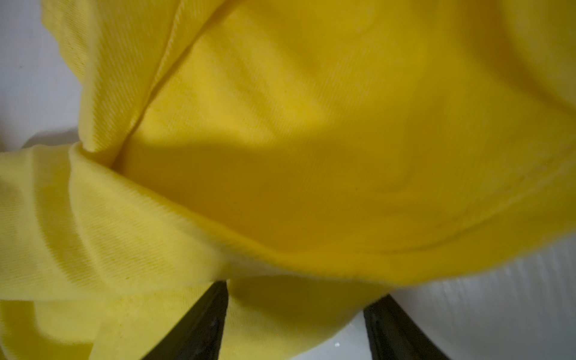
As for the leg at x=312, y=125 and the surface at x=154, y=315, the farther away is the surface at x=154, y=315.
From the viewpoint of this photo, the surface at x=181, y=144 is 98 mm away.
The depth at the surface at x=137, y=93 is 93 mm.
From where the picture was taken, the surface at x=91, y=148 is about 97 mm away.
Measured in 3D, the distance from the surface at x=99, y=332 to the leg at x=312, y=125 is 165 mm.
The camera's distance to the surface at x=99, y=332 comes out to 118 mm.
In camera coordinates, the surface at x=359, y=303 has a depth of 88 mm.
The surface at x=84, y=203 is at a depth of 98 mm.
